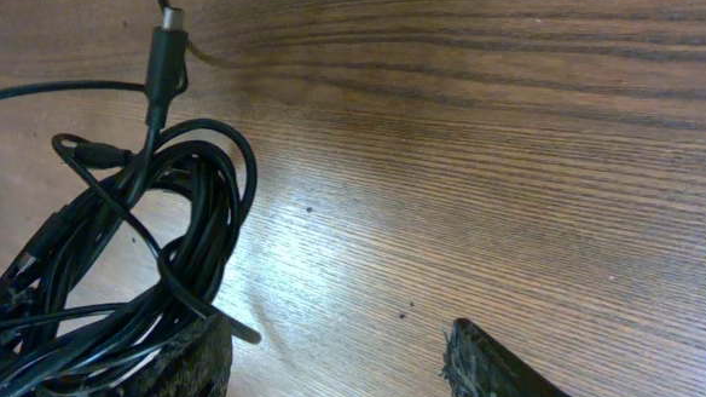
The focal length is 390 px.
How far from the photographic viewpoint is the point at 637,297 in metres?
0.137

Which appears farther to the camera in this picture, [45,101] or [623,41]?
[45,101]

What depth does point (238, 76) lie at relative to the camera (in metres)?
0.209

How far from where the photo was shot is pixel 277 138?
0.671 feet

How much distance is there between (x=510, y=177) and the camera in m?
0.149

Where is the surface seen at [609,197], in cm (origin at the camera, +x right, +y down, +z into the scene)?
(8.7, 0.0, 13.4)

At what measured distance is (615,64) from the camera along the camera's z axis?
12.4cm

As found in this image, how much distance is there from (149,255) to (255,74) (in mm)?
182

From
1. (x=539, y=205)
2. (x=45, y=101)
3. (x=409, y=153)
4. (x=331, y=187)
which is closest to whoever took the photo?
(x=539, y=205)

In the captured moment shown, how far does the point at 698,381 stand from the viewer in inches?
5.26

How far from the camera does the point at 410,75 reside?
16.0 centimetres

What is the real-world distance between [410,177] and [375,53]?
55mm

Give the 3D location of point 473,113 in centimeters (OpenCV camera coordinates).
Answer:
(4.6, -3.3, 15.1)

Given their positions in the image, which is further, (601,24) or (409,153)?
(409,153)

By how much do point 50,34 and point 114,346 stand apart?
11.48 inches

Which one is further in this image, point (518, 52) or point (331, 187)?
point (331, 187)

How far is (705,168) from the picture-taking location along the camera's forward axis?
0.119 metres

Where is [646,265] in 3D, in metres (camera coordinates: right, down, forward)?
(0.098, 0.022, 0.133)

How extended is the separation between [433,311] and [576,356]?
0.057 m

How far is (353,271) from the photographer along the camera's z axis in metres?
0.199

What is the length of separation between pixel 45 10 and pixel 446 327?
375 millimetres

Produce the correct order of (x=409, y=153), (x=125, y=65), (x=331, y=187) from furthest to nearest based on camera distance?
(x=125, y=65), (x=331, y=187), (x=409, y=153)

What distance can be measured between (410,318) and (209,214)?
10.5 cm
